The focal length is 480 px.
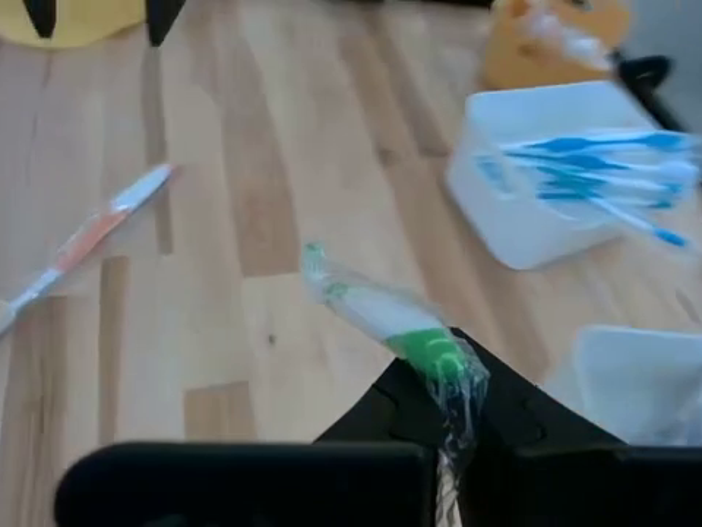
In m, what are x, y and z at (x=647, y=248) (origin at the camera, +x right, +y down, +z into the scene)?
(0.298, -0.015, 0.450)

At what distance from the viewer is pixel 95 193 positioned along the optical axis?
0.358 meters

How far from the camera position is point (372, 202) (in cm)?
40.9

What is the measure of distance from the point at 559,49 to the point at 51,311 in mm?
490

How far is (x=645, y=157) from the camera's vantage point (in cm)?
38.2

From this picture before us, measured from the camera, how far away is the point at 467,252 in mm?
398

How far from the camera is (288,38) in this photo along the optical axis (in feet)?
1.695

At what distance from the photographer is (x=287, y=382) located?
12.05 inches

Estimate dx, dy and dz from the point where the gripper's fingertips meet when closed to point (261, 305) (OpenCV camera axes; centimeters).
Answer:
(-8.2, 1.0, 22.6)

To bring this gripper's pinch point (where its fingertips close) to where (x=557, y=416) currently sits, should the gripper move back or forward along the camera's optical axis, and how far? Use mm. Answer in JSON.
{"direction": "back", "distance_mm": 45}

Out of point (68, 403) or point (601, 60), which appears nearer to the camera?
point (68, 403)

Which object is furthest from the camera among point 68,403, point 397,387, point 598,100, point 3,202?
point 598,100

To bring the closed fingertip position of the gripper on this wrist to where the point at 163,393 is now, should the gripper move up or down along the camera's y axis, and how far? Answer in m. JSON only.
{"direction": "down", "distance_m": 0.057}

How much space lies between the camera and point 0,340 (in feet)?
0.949

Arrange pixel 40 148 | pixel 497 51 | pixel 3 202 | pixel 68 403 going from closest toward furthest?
1. pixel 68 403
2. pixel 3 202
3. pixel 40 148
4. pixel 497 51

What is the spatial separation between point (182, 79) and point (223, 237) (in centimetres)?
18.2

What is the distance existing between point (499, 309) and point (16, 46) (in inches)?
18.09

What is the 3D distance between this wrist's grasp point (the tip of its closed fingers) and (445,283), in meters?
0.273

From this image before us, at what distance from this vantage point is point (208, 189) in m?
0.382

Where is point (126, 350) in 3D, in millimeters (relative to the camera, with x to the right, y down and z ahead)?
(-135, 53, 299)

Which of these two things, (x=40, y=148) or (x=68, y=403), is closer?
(x=68, y=403)

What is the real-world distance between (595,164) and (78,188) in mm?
410

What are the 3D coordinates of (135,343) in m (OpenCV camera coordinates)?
(-0.131, 0.049, 0.302)

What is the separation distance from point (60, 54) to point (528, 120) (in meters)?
0.418

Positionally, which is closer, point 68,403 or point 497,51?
point 68,403

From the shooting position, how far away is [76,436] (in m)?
0.268

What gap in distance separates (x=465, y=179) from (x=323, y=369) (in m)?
0.205
